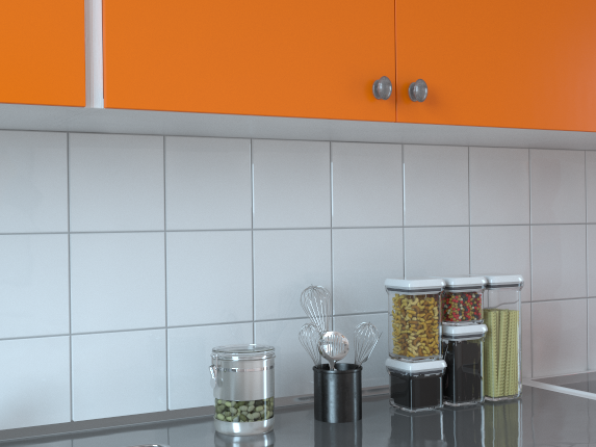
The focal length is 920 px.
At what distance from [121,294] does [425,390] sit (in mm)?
622

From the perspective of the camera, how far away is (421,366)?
181 centimetres

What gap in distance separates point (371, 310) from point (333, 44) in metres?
0.68

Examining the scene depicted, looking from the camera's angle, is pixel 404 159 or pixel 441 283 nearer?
pixel 441 283

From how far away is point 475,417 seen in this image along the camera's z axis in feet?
5.76

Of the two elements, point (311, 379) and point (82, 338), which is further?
point (311, 379)

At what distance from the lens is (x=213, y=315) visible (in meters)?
1.83

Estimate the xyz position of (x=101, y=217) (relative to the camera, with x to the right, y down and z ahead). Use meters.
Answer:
(-0.37, -0.01, 1.72)

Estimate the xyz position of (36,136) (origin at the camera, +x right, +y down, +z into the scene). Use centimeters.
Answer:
(-47, -16, 166)

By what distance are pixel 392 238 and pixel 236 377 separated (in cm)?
57

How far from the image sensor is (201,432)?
1.65m

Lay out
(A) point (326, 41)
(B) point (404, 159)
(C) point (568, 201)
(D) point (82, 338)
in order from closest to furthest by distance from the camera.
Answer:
(A) point (326, 41), (D) point (82, 338), (B) point (404, 159), (C) point (568, 201)

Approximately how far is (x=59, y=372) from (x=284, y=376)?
0.47m

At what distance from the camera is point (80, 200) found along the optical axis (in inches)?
66.8

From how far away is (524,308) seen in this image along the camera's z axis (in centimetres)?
222

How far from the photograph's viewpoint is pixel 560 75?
1.79m

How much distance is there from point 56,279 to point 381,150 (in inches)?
29.8

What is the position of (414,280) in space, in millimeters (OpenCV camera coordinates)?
(228, 111, 1802)

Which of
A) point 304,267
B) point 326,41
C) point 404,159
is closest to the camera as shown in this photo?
point 326,41

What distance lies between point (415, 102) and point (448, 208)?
54cm

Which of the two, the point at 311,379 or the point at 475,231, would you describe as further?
the point at 475,231

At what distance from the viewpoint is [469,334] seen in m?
1.87

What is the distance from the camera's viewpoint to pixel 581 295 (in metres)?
2.31
